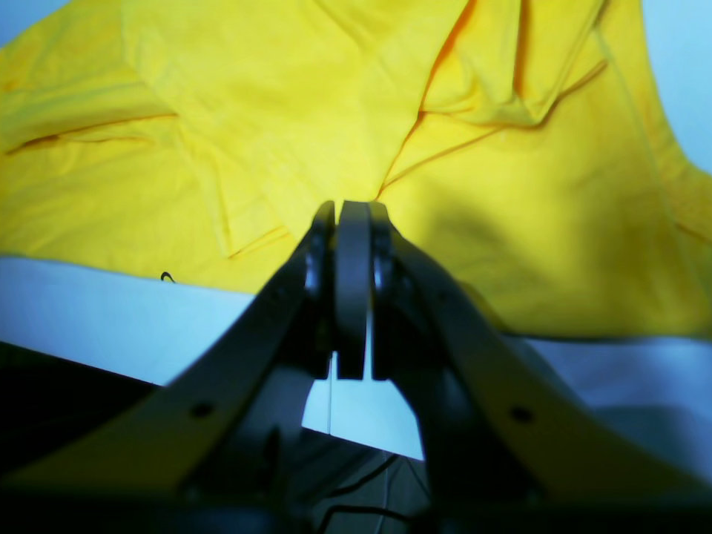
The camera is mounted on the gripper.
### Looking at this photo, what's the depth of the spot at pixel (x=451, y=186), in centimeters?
18.3 cm

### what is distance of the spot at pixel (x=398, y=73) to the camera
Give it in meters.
0.180 m

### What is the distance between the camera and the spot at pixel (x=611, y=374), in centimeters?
15.2 cm

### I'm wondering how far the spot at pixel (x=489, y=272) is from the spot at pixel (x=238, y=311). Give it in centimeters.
15.3 cm

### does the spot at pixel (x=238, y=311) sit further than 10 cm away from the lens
yes

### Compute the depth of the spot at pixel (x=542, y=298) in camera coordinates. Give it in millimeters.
163 mm

